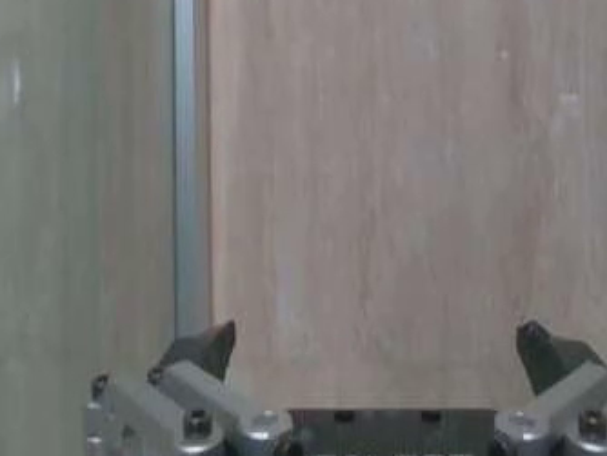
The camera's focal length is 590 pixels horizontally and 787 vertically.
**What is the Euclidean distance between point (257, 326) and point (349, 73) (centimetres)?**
24.3 cm

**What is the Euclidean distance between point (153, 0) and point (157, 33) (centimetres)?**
2.6 cm

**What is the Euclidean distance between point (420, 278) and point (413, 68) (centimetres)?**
17.8 cm

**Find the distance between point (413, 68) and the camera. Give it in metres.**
0.648 m

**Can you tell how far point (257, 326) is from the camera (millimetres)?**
695 mm

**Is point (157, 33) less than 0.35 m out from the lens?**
no

